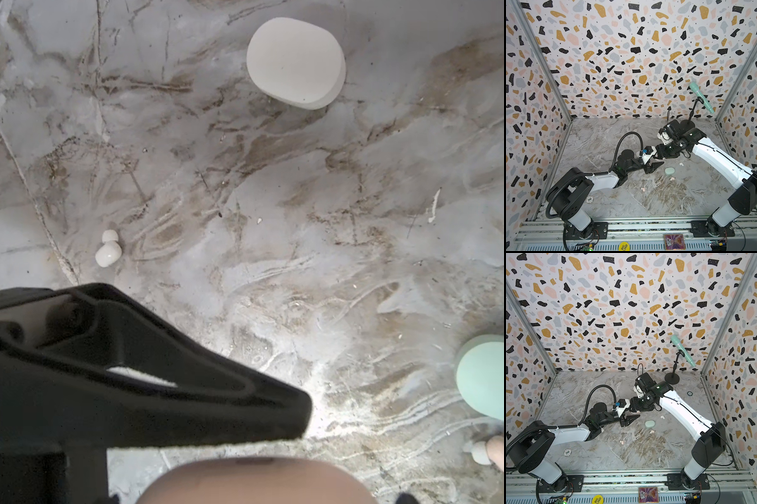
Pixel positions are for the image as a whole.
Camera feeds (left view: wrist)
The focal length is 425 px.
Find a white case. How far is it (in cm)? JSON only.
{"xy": [294, 62], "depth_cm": 24.8}
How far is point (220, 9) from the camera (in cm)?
28.6
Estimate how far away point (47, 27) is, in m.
0.338
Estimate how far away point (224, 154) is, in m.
0.296
